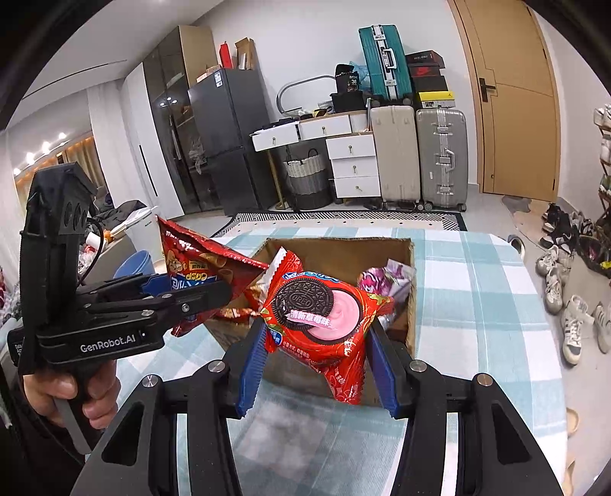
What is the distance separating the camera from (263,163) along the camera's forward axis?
2.576m

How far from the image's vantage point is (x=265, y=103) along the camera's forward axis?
2.429m

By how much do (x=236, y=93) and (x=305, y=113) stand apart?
0.898 m

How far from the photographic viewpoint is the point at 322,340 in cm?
10.8

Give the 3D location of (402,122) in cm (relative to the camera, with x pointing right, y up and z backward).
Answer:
(67.3, 111.1, -151.0)

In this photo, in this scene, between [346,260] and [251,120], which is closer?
[346,260]

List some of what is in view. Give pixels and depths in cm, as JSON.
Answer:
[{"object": "crisp bag", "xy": [195, 263], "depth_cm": 14.8}, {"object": "red Oreo pack", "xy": [321, 313], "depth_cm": 11.8}]

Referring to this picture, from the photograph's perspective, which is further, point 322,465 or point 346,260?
point 346,260

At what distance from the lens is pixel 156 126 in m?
2.672

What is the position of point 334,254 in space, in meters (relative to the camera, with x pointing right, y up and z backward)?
(0.028, 0.015, -0.358)

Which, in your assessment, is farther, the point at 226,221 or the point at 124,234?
the point at 226,221

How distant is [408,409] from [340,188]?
2202mm

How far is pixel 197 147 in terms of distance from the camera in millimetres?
2722

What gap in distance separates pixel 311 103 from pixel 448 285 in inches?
104.01

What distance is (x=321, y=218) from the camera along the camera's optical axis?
2087 millimetres

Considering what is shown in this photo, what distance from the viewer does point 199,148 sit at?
8.874 ft

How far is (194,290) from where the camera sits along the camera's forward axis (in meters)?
0.115

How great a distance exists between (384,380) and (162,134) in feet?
13.921
